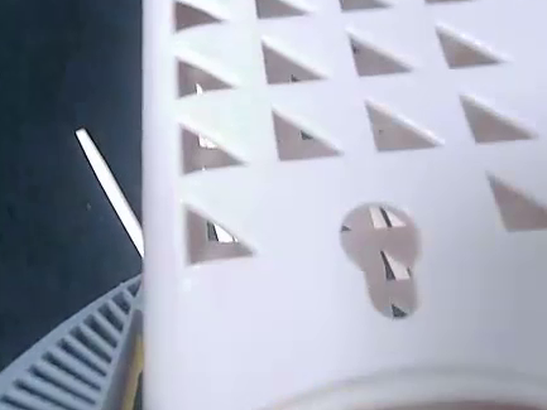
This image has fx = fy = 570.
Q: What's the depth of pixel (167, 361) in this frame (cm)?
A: 11 centimeters
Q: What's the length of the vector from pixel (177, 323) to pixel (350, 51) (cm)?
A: 7 centimeters
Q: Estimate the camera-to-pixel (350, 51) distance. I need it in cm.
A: 14 centimeters
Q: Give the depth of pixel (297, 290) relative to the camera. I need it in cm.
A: 11 centimeters
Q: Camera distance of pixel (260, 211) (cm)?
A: 12 centimeters
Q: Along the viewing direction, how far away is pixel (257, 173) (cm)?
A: 12 centimeters
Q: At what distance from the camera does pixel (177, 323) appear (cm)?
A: 11 centimeters
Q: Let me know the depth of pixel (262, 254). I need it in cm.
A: 12 centimeters
